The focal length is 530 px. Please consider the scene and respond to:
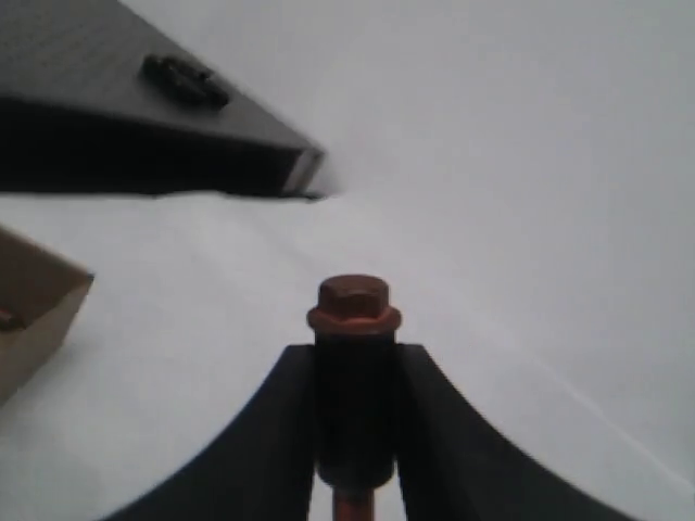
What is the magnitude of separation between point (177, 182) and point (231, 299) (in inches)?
8.93

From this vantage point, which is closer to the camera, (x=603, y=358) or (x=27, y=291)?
(x=27, y=291)

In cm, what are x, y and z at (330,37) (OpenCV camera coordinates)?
(-2.6, -30.1, 80.8)

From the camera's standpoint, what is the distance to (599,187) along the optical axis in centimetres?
65.8

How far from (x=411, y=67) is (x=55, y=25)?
43.7 cm

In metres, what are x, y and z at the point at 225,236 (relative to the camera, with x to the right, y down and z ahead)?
(-0.111, -0.001, 0.483)

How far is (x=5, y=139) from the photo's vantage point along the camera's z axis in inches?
15.82

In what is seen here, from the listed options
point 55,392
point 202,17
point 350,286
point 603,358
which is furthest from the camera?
point 202,17

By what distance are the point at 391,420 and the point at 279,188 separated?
667 mm

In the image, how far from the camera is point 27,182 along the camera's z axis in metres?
0.408

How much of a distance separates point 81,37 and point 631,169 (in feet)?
2.047

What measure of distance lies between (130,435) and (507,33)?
638mm

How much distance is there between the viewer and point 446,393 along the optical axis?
93 millimetres

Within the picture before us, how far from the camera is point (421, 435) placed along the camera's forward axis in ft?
0.280

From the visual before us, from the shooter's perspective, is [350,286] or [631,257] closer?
[350,286]

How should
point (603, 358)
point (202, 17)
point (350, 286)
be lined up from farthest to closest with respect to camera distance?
point (202, 17) > point (603, 358) > point (350, 286)

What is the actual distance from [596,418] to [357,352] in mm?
649

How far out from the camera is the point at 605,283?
66.4 cm

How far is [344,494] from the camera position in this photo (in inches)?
4.38

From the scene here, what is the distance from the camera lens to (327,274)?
0.537 m

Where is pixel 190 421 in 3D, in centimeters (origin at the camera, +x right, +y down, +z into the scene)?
(-8.5, 10.0, 29.3)

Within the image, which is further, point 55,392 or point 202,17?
point 202,17

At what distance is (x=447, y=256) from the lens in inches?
29.58
